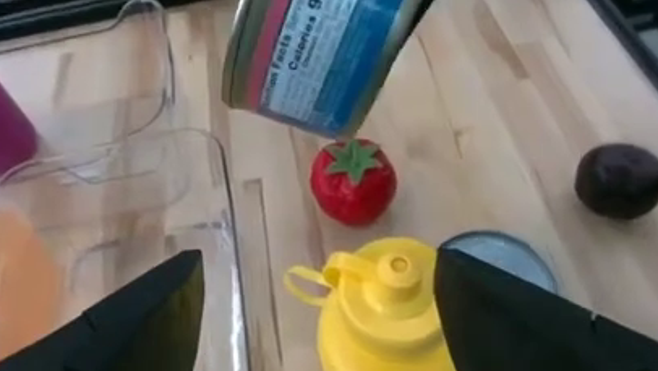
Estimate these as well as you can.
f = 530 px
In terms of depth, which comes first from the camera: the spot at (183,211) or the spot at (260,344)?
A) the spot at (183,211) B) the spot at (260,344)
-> B)
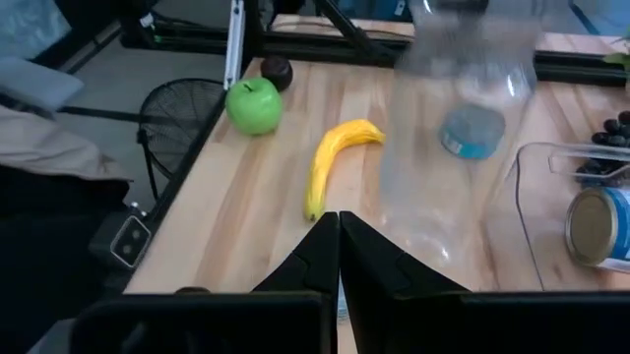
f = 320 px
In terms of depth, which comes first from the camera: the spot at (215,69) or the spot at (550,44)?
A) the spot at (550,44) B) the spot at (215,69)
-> A)
